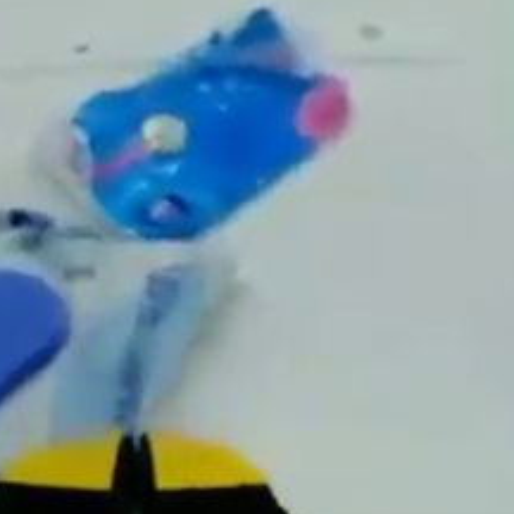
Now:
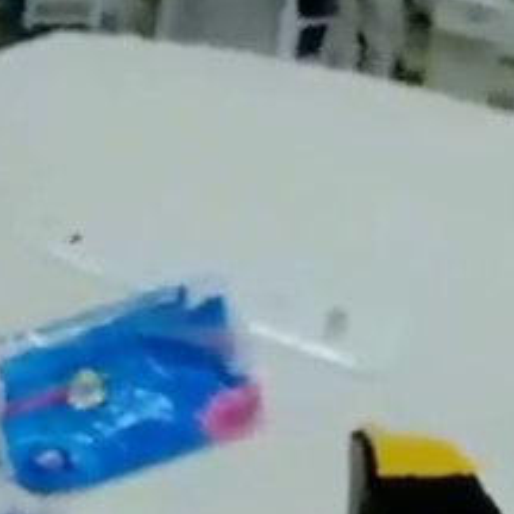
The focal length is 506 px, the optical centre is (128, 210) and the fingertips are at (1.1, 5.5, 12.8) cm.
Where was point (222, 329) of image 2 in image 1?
[278, 41]
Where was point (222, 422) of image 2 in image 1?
[319, 123]
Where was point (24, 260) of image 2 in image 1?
[32, 82]
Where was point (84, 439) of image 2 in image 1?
[190, 175]
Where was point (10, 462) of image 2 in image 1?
[122, 225]
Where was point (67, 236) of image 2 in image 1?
[71, 49]
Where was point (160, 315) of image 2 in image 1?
[209, 50]
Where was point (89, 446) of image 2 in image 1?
[198, 181]
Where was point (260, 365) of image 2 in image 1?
[328, 66]
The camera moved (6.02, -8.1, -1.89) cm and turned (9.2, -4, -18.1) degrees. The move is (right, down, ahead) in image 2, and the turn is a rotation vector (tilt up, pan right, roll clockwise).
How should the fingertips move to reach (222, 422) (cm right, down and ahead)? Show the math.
In image 1: (319, 123)
Lens distortion: too large to triangulate
Depth by eye ≈ 23.4 cm
Right of the camera ≈ 4.7 cm
Down from the camera ≈ 10.6 cm
Offset = (right, down, depth) − fingertips = (4.7, 10.6, 23.4) − (1.1, 5.5, 12.8) = (3.6, 5.1, 10.6) cm
Between the fingers? no
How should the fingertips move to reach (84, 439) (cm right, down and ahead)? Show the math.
In image 1: (190, 175)
Lens distortion: too large to triangulate
Depth by eye ≈ 22.8 cm
Right of the camera ≈ -2.2 cm
Down from the camera ≈ 11.1 cm
Offset = (right, down, depth) − fingertips = (-2.2, 11.1, 22.8) − (1.1, 5.5, 12.8) = (-3.3, 5.6, 10.0) cm
Between the fingers? no
